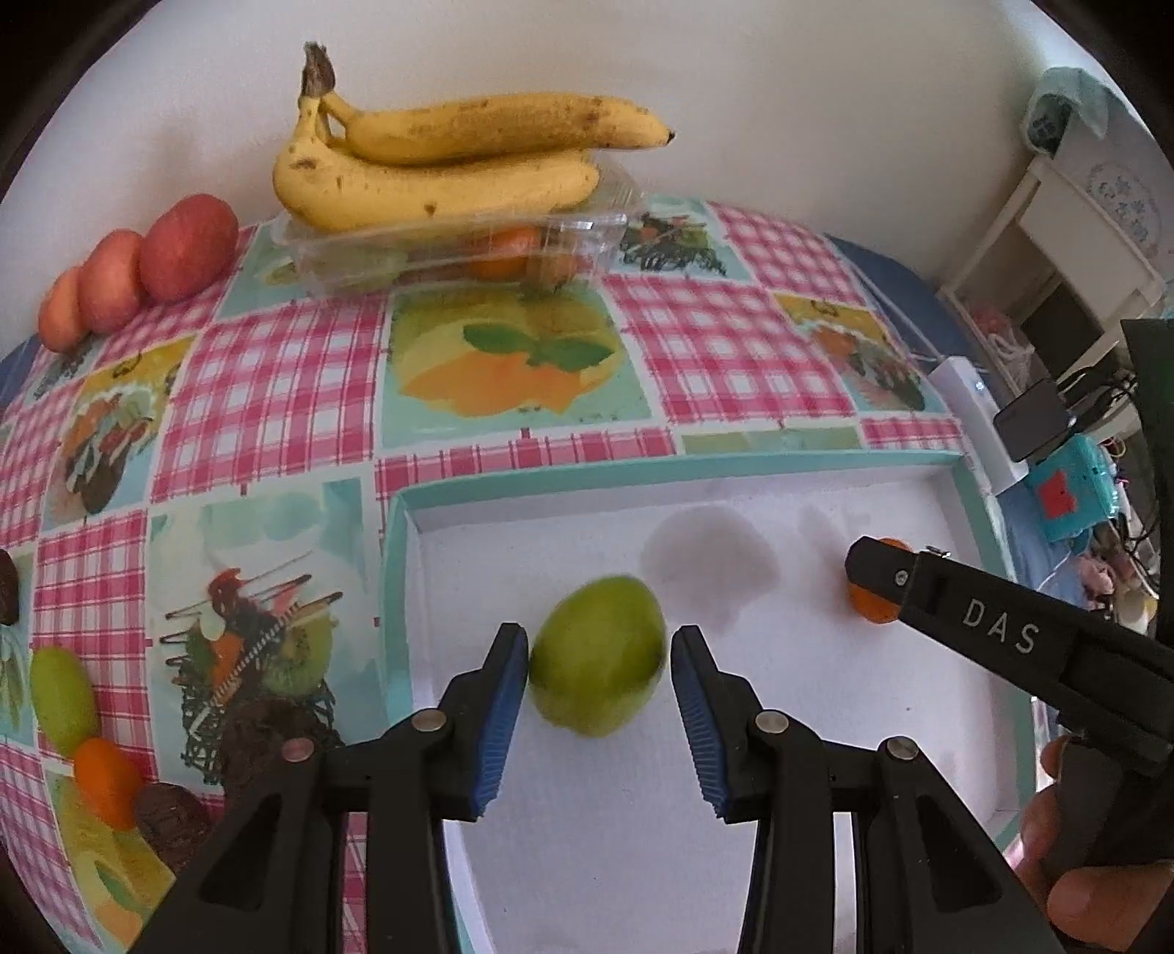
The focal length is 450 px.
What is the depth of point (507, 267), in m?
0.20
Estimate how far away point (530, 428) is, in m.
0.17
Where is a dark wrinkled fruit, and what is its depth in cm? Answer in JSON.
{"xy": [258, 726], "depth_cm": 9.2}
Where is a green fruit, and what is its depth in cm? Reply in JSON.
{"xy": [596, 660], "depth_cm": 10.7}
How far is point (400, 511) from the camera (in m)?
0.13
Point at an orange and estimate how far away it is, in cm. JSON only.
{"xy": [878, 610], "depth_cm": 15.5}
